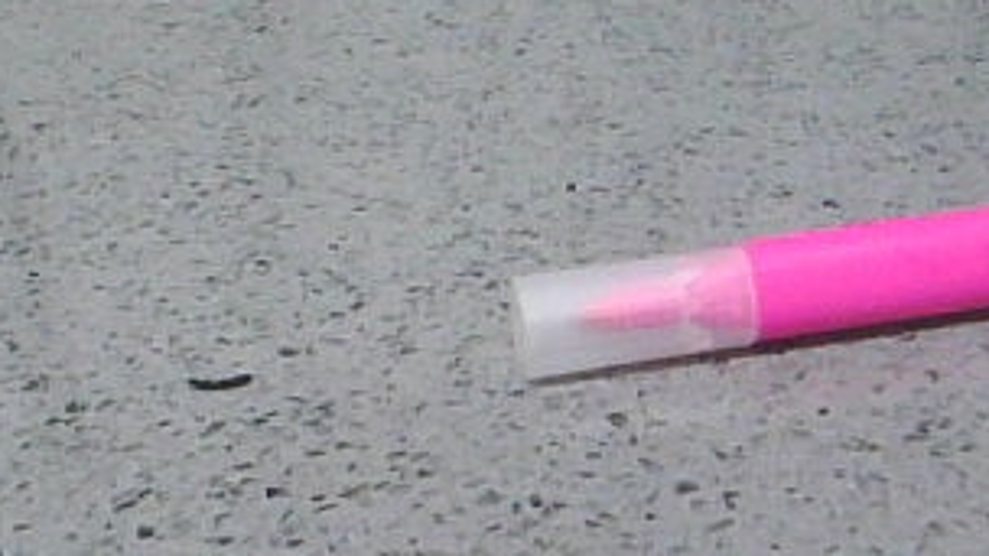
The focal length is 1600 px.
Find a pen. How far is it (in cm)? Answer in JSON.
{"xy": [951, 268], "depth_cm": 23.6}
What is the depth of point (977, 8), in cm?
34.5
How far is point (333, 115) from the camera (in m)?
0.32
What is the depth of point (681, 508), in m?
0.21
